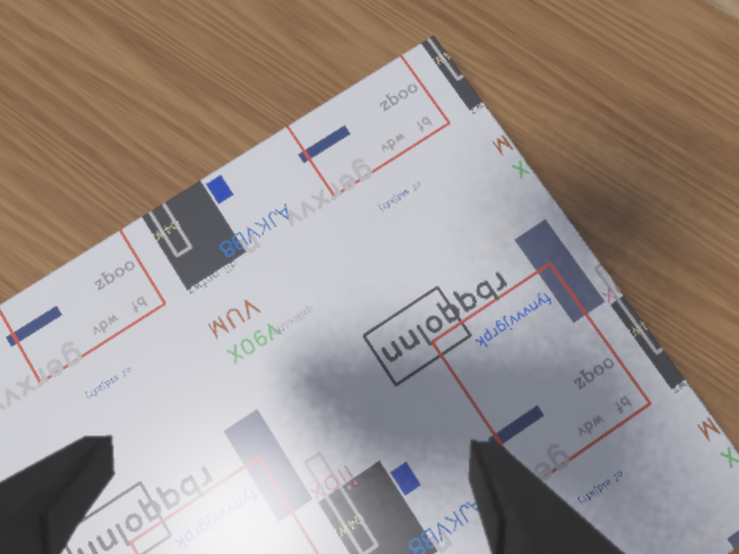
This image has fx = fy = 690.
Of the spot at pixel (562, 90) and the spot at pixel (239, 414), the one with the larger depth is the spot at pixel (562, 90).
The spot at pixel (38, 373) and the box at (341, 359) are 11.3 cm apart.
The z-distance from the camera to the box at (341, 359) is 25.6 cm.
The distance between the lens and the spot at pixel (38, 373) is 25.8 cm.
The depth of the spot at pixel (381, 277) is 26.1 cm.
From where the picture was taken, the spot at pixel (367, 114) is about 27.2 cm away.
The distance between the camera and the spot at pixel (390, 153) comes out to 26.9 cm.
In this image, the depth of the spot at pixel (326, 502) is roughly 24.8 cm.
